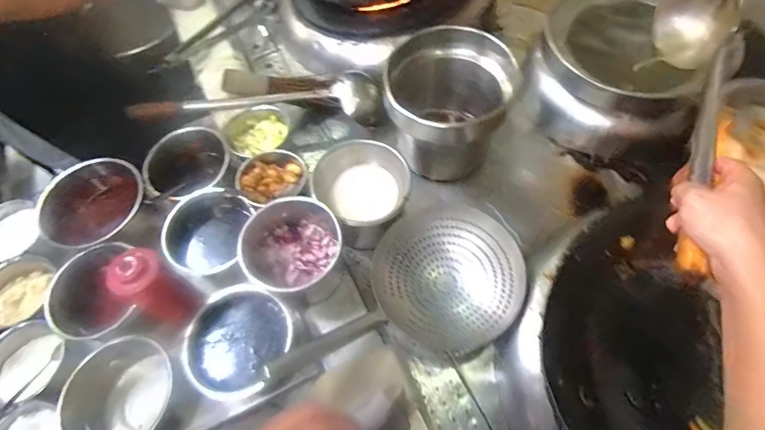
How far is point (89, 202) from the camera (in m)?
0.697
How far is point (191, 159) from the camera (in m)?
0.732
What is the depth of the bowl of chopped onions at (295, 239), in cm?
67.4
